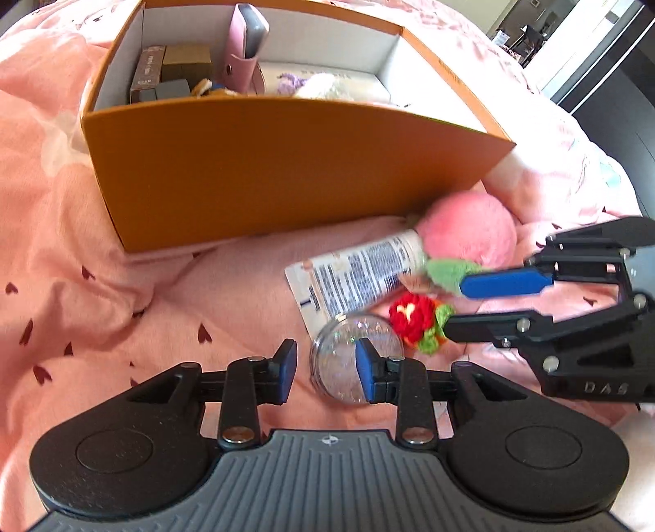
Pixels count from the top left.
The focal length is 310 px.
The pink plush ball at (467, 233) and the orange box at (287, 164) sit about 14.1 centimetres from each other.
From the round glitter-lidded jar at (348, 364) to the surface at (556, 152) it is 34.7 centimetres.
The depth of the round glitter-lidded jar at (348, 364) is 20.3 centimetres.
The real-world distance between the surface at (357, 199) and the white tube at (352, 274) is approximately 5.6 centimetres.
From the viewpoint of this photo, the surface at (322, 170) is 17.6 centimetres away.
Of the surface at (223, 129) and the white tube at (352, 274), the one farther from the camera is the white tube at (352, 274).
